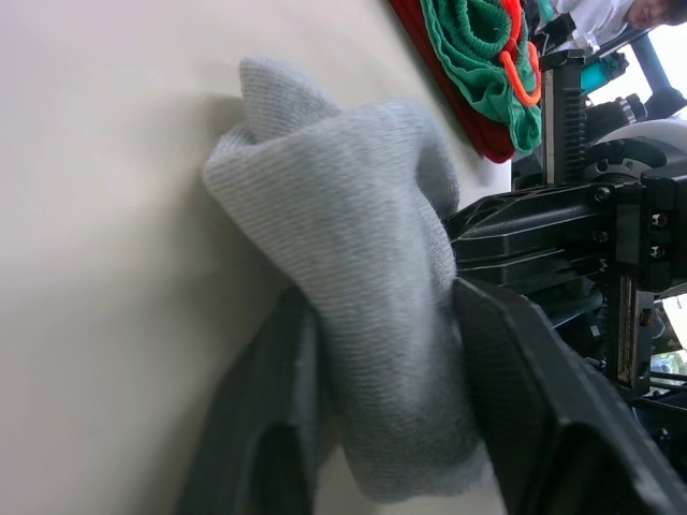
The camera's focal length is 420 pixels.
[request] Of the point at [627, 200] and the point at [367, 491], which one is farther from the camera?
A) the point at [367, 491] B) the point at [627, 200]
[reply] B) the point at [627, 200]
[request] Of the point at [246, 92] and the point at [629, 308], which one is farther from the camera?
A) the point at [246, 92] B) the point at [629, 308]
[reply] B) the point at [629, 308]
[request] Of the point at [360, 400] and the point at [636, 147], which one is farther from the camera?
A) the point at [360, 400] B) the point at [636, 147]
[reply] B) the point at [636, 147]
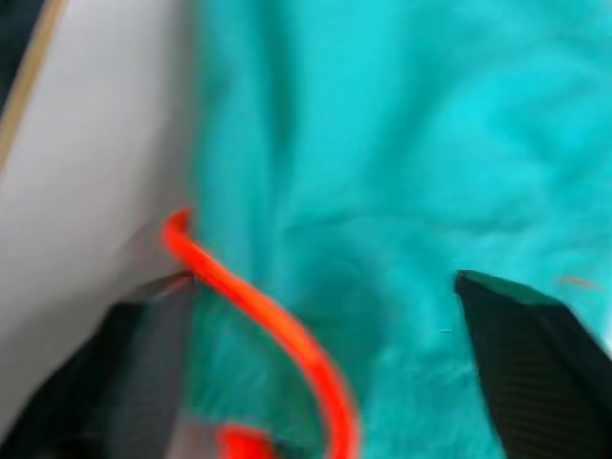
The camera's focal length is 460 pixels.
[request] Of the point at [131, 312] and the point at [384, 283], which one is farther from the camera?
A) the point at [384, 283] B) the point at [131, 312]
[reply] A) the point at [384, 283]
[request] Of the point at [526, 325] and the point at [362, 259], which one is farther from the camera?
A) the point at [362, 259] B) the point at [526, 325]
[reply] A) the point at [362, 259]
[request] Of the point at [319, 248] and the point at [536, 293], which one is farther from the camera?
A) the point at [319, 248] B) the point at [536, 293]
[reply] A) the point at [319, 248]
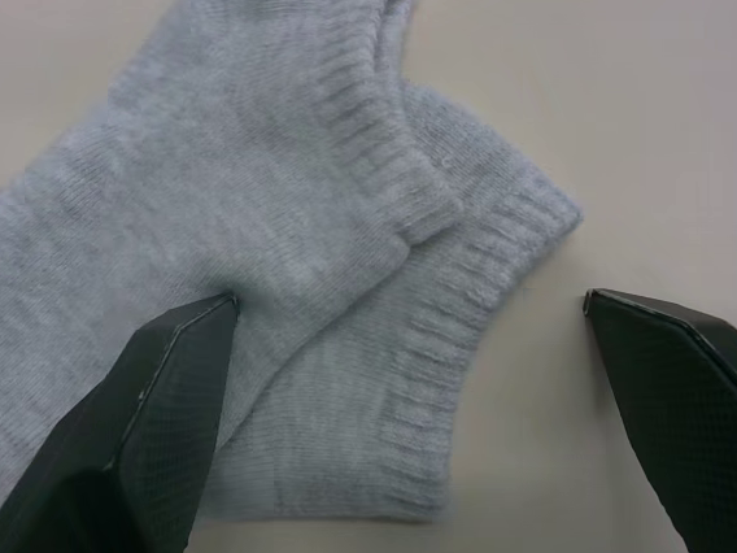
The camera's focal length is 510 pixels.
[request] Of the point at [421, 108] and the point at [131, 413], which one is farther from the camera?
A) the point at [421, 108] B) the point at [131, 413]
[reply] A) the point at [421, 108]
